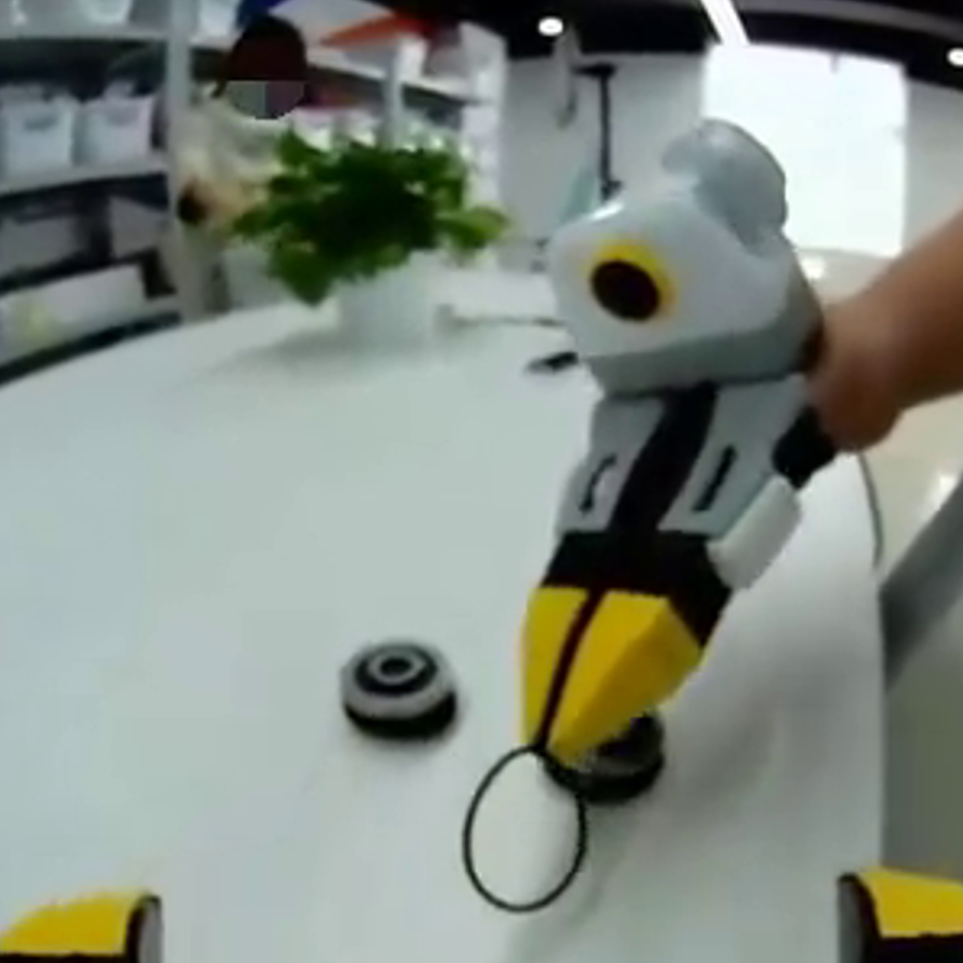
The small round metal wheel @ (399, 693) is approximately 41 mm in width.
